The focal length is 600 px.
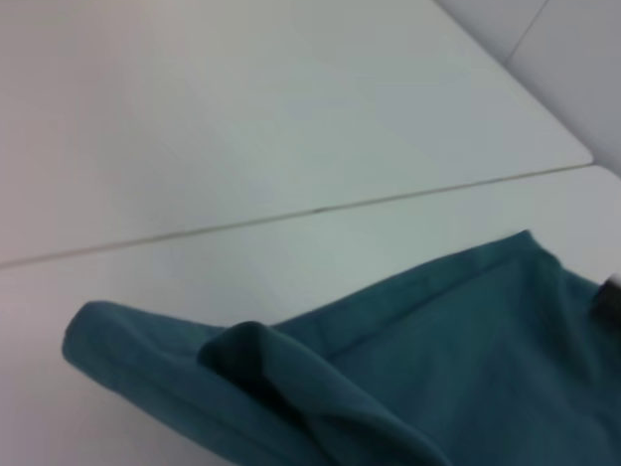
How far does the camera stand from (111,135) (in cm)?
47.0

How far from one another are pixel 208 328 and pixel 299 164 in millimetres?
209

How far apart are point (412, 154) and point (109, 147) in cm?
30.7

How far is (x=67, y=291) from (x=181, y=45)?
0.321 m

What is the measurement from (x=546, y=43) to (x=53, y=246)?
723 mm

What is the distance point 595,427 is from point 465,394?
10.7 centimetres

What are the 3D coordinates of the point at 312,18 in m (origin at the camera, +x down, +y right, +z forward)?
(-0.266, 0.002, 0.755)

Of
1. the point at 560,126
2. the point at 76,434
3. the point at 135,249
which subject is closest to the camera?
the point at 76,434

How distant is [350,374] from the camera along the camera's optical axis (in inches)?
15.73

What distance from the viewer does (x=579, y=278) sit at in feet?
1.869

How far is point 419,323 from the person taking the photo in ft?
1.499

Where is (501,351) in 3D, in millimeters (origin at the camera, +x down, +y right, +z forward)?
(91, 146, 468)

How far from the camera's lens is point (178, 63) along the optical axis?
0.573 metres

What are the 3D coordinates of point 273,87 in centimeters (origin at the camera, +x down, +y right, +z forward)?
(-14.6, -3.7, 60.9)

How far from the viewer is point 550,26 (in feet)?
2.739

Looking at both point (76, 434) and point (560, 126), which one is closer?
point (76, 434)

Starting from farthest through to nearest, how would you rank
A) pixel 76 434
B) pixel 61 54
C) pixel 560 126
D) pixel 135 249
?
pixel 560 126 → pixel 61 54 → pixel 135 249 → pixel 76 434

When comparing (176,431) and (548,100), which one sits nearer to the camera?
(176,431)

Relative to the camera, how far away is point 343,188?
54.1 cm

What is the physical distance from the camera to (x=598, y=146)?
2.665 feet

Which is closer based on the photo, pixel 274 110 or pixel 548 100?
pixel 274 110

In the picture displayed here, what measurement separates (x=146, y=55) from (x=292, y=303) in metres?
0.290

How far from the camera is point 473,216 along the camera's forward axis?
591mm
